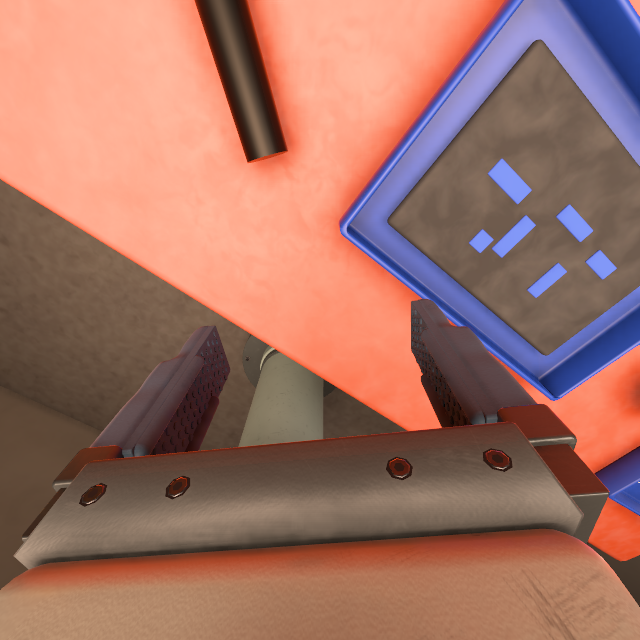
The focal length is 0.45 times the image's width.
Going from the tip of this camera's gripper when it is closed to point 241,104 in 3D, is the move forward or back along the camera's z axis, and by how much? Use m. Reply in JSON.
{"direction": "forward", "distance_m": 0.171}

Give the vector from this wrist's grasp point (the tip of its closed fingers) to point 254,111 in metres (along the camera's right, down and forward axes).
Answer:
(-0.068, -0.233, 0.173)

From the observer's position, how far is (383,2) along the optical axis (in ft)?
1.063

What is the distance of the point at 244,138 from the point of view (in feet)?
1.123

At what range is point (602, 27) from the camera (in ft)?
1.023

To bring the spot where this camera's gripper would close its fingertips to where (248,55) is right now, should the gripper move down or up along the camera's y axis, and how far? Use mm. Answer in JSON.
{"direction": "up", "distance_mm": 278}

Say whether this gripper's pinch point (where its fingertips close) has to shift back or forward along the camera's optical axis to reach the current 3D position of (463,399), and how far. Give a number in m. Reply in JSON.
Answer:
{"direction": "back", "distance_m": 0.068}

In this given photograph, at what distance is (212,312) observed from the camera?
1.339 metres

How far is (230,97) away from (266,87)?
0.040m

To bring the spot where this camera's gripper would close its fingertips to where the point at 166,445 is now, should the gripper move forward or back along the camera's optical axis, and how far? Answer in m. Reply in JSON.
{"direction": "back", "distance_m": 0.055}

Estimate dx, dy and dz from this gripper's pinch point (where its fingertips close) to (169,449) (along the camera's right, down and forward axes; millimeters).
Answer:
(-48, 34, -52)

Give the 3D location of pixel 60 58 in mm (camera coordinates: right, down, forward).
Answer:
(-298, -301, 349)

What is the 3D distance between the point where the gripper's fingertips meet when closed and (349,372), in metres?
0.404

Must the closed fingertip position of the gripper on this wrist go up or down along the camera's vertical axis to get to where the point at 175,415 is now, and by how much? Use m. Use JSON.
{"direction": "down", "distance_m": 0.025}

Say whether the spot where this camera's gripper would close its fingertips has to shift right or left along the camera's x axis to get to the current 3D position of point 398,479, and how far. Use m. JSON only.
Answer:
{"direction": "right", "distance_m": 0.017}

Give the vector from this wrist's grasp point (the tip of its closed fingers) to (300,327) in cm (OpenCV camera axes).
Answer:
(-3.0, 0.4, 35.1)

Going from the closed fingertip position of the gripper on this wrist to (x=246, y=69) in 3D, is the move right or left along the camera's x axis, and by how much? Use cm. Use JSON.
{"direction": "left", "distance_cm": 7.3}

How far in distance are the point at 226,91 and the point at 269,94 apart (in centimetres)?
4.6

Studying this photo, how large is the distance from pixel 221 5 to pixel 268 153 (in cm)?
12.9

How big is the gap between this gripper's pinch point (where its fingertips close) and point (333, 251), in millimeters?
313
